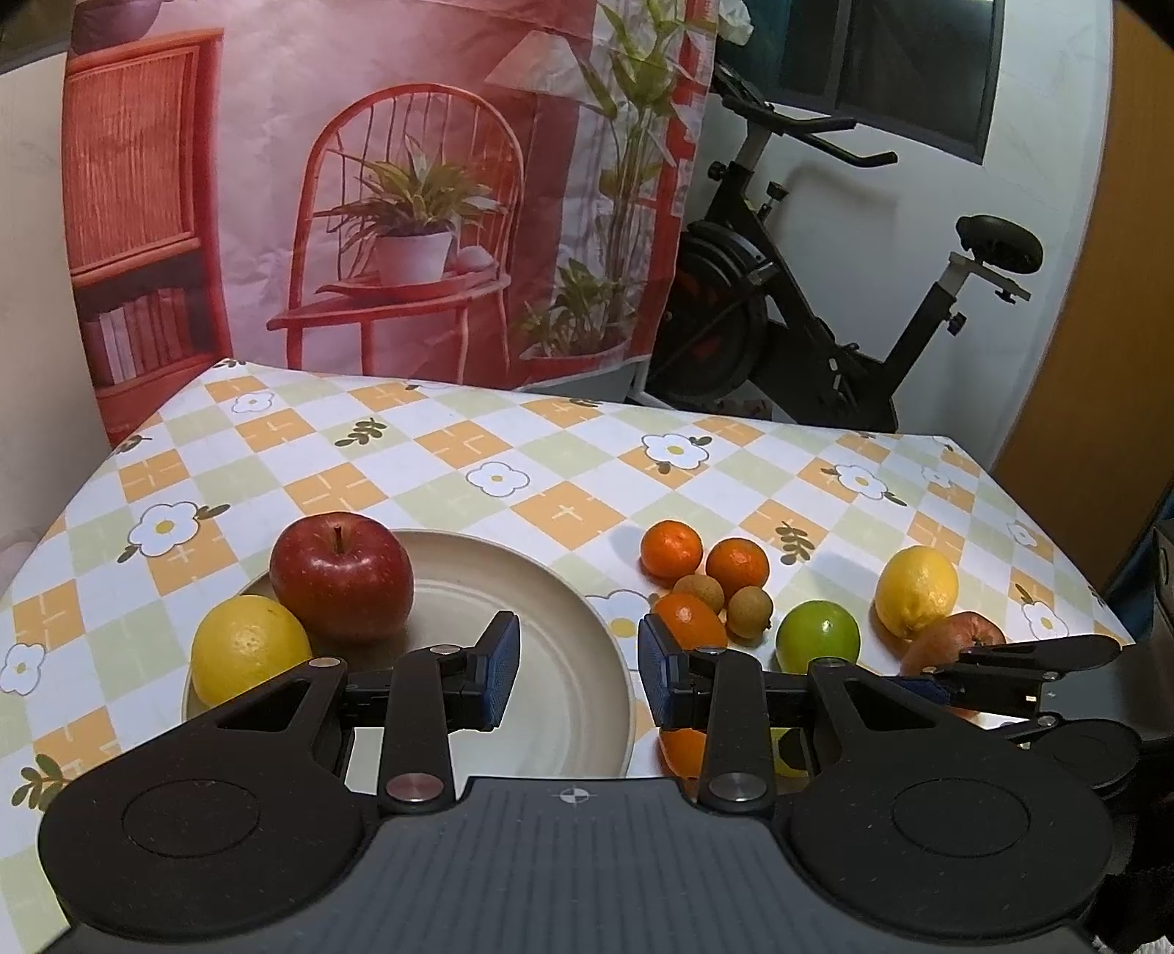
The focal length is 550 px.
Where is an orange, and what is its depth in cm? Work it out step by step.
Position in the image: (670, 548)
Edges: (641, 540), (700, 561)
Span in pixels = √((700 − 641)² + (561 − 540)²) = 63 px
Actual span ≈ 3.7 cm
Depth = focal length × actual span / span in pixels = 550 × 3.7 / 63 = 32.3 cm
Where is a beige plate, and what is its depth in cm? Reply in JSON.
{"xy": [569, 713], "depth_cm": 23.5}
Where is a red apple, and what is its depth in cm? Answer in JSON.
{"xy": [340, 571], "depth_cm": 21.8}
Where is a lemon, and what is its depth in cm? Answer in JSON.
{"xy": [246, 641], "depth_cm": 18.0}
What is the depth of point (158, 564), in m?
0.263
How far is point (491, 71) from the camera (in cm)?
68.3
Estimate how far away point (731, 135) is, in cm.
116.1
